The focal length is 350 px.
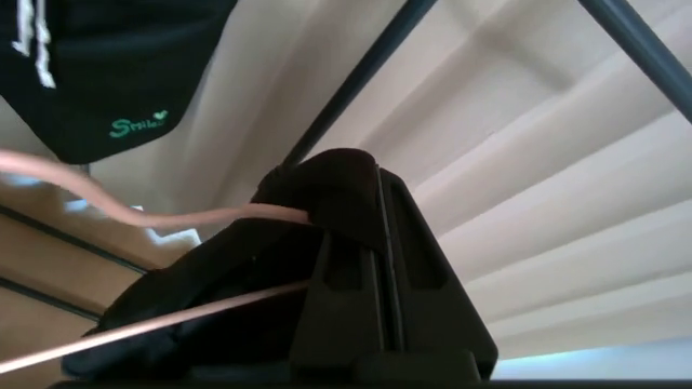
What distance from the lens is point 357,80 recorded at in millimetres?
328

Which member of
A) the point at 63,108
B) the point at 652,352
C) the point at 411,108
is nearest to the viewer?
the point at 63,108

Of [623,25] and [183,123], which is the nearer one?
[623,25]

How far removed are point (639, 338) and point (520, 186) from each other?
578mm

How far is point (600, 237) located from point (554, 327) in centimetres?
39.4

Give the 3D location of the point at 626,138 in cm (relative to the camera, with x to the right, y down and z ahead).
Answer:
(41.5, -8.3, 50.8)

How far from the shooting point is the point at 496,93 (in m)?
0.523

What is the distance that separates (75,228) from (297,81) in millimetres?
864

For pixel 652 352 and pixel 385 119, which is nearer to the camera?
pixel 385 119

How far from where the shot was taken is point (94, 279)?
973 mm

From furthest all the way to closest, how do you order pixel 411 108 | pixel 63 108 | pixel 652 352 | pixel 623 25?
1. pixel 652 352
2. pixel 411 108
3. pixel 63 108
4. pixel 623 25

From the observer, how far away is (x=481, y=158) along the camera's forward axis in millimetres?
607

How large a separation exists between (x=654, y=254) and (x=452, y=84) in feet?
1.704

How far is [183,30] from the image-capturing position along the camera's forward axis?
0.447 metres

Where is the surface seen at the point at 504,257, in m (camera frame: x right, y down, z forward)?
(0.360, 0.141, 0.785)

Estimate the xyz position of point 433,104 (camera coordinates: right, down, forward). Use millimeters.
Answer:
(147, -150, 578)

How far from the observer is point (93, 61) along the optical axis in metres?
0.409

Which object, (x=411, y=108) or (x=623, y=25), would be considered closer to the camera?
(x=623, y=25)

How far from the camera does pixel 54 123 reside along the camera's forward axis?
1.528ft

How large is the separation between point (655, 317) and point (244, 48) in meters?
1.018

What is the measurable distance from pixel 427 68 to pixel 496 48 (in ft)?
0.336

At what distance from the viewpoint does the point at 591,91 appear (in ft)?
1.556

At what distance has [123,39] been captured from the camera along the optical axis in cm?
41.0
